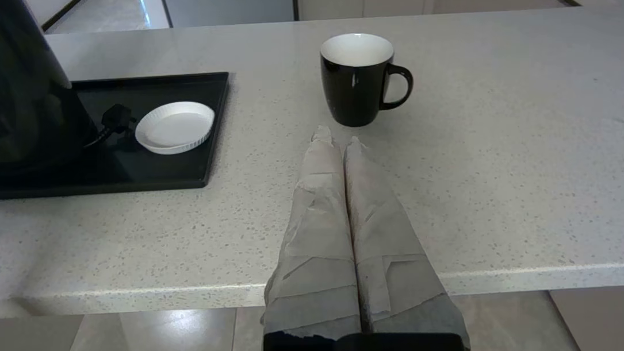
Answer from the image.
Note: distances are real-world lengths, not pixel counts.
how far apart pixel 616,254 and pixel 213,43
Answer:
0.640 m
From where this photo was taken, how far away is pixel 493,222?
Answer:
0.373 m
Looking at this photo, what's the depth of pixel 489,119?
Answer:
0.487 m
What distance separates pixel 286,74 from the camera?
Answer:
0.570 m
